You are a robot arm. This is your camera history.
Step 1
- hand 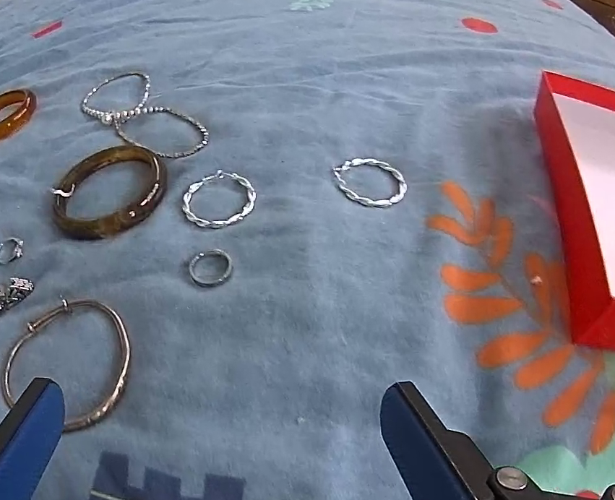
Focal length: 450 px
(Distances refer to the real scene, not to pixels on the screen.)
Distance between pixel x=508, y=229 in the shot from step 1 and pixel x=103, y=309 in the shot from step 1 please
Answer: 8.5 in
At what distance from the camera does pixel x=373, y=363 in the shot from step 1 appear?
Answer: 7.1 in
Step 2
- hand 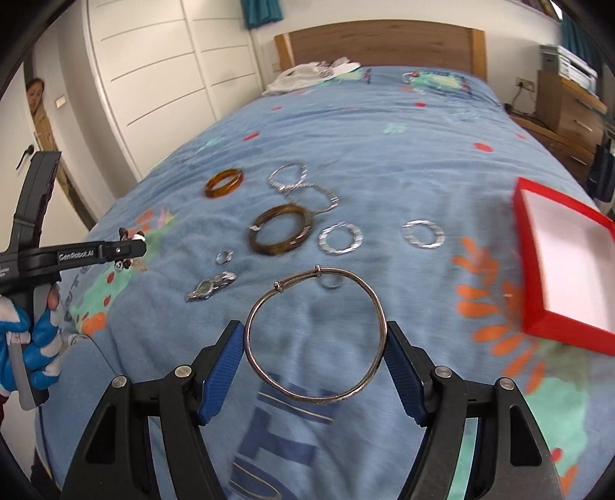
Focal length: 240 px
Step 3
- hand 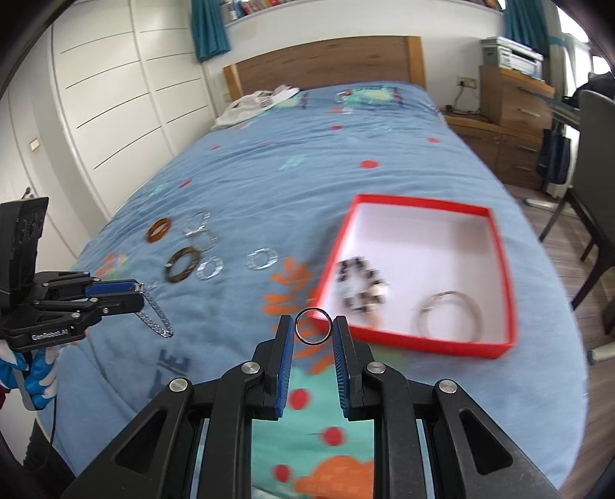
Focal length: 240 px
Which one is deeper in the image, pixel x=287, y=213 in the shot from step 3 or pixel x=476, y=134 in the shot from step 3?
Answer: Pixel x=476, y=134 in the shot from step 3
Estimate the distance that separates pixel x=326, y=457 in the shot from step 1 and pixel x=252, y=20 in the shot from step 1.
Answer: 16.8 in
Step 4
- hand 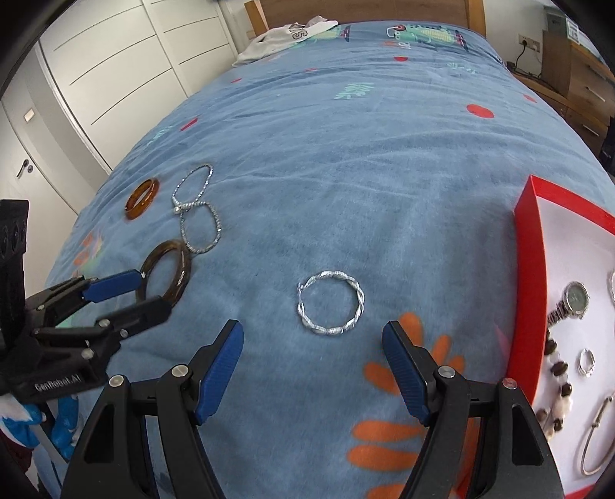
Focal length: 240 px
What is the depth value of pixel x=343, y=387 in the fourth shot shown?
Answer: 4.3 in
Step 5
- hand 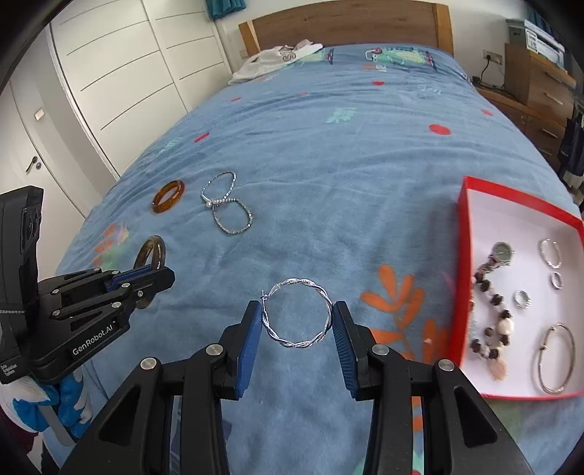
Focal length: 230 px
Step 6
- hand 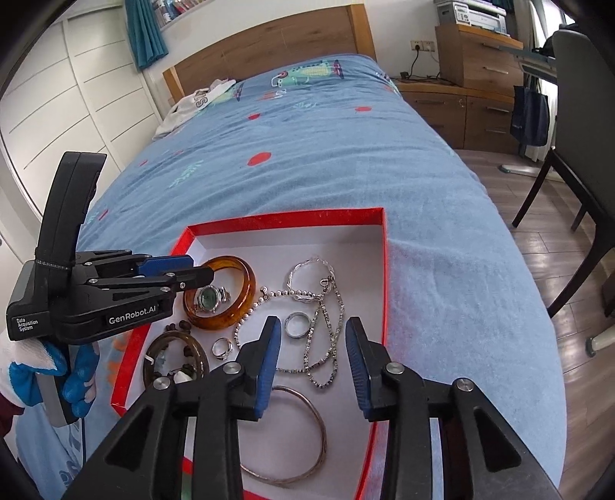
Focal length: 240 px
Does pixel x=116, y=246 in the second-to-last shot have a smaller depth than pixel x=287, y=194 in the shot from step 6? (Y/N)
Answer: N
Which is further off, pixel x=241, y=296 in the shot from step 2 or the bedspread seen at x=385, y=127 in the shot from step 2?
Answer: The bedspread seen at x=385, y=127 in the shot from step 2
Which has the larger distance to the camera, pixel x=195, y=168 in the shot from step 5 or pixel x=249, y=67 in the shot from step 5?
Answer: Pixel x=249, y=67 in the shot from step 5
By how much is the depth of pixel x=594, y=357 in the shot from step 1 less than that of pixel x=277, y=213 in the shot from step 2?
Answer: 4.3 in
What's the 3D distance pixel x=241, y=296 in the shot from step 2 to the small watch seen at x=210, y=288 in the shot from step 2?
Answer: 1.8 in
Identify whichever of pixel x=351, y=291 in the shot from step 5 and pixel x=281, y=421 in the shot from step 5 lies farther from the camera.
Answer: Pixel x=351, y=291 in the shot from step 5
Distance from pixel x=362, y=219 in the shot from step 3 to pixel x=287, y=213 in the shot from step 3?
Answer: 5.0 in
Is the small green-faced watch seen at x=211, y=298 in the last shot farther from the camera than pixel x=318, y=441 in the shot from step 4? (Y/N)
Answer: Y
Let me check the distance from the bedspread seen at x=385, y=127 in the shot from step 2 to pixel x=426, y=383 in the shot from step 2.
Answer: 20.9 in
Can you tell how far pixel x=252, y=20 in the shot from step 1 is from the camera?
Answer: 16.9 in
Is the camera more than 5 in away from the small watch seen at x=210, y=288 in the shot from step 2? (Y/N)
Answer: Y
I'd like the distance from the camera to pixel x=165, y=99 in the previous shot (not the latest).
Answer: 41.1 in
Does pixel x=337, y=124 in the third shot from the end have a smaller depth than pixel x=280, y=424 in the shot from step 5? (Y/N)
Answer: N
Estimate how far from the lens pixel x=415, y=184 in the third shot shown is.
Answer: 15.7 in
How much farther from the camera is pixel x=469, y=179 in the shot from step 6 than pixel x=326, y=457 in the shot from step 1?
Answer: 3.9 in
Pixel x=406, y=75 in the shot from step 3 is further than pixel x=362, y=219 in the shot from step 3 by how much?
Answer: 32.7 in
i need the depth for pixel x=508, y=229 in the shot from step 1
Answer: 9.0 in
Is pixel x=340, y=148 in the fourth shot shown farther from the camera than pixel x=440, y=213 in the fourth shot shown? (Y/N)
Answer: Y
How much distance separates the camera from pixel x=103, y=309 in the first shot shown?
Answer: 7.8 in
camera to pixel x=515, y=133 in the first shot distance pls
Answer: 11.4 in
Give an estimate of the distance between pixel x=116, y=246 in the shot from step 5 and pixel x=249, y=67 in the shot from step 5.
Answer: 55.3 in
